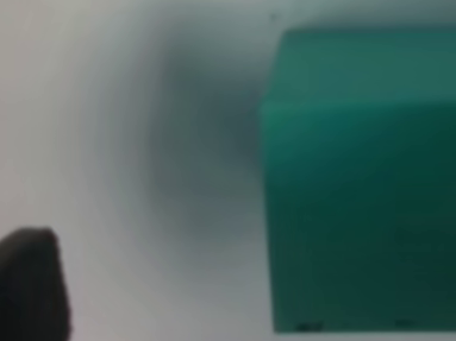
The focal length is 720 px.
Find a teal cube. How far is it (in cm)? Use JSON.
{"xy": [397, 180], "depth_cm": 10.5}
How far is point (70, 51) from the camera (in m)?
0.14
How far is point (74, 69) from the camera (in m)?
0.14
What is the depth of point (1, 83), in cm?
13.6
